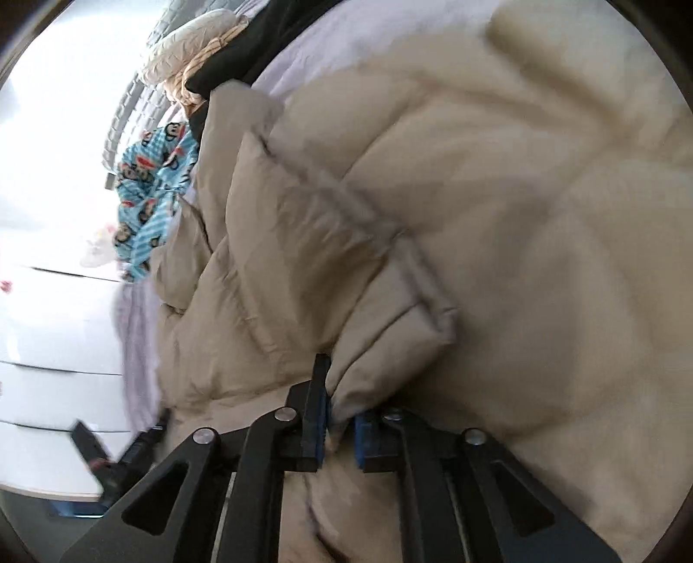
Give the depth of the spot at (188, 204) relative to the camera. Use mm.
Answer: 185
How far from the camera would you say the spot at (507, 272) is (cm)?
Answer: 6.4
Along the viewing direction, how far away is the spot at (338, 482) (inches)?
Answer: 3.8
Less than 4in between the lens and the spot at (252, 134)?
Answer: No.
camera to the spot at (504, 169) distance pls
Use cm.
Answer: 6.3
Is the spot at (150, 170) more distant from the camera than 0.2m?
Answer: Yes.
